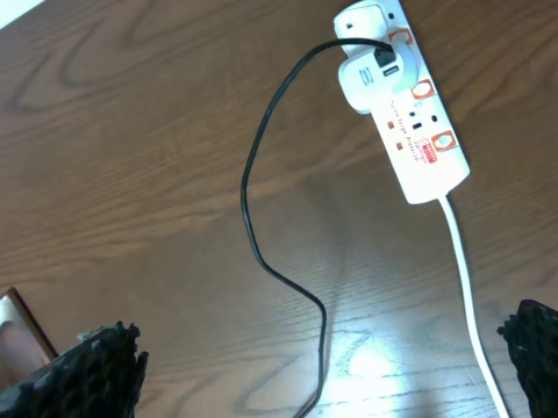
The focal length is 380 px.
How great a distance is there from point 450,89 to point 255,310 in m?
0.32

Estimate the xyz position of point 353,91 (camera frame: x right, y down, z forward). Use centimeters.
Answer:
(7.0, -10.9, 34.3)

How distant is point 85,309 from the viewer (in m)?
0.52

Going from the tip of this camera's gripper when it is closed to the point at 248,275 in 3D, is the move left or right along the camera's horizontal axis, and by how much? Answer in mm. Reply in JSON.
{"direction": "left", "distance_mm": 42}

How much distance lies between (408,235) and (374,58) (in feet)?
0.59

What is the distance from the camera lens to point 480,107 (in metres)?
0.36

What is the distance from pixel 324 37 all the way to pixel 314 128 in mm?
98

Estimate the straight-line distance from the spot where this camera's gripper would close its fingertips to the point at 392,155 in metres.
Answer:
0.30

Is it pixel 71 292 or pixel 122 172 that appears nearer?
pixel 122 172

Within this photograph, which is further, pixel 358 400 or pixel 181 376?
pixel 181 376

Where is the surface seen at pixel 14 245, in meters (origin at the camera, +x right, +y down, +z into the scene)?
(-0.369, 0.051, 0.556)

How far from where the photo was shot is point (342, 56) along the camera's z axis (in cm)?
39.8

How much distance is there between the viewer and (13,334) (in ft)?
1.82

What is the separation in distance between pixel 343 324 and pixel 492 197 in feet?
0.67

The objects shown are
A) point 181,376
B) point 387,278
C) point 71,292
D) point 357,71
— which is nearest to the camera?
point 357,71

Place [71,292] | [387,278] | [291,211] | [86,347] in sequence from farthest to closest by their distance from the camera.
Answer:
1. [71,292]
2. [291,211]
3. [387,278]
4. [86,347]

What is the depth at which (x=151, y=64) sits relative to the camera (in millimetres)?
471

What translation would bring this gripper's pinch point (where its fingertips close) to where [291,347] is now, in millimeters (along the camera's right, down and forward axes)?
(8, 125, 340)

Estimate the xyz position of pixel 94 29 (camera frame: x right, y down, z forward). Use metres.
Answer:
(-0.233, -0.229, 0.495)

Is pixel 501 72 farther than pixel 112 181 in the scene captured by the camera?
No

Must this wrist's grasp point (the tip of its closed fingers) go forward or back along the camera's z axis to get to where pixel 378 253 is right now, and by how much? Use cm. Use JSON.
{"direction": "forward", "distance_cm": 30.2}

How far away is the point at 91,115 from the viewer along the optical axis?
50.3 cm

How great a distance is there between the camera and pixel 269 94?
425 mm

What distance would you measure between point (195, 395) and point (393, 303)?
0.27m

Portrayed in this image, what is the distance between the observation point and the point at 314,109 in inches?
16.16

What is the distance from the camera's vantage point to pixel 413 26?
1.227 feet

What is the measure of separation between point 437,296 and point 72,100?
1.670ft
